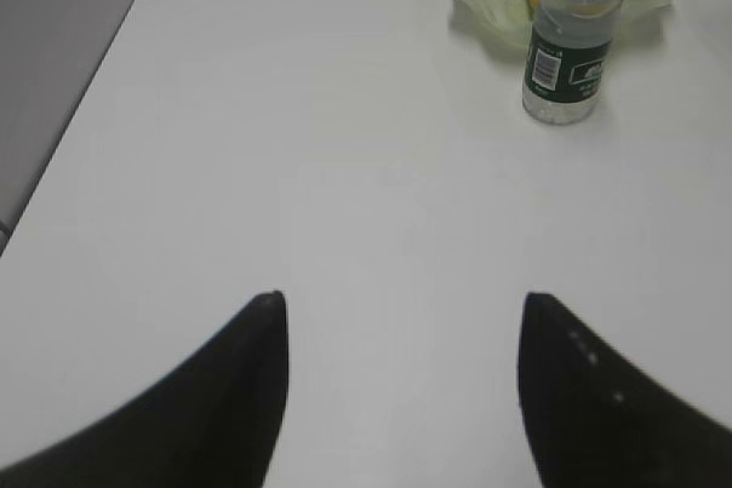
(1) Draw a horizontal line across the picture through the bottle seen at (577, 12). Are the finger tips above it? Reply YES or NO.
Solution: NO.
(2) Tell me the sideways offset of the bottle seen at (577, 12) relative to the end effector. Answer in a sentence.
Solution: Measured sideways from the fingers, the position of the bottle seen at (577, 12) is 124 mm right.
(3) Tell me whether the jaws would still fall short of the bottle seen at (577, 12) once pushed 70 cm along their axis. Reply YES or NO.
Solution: NO
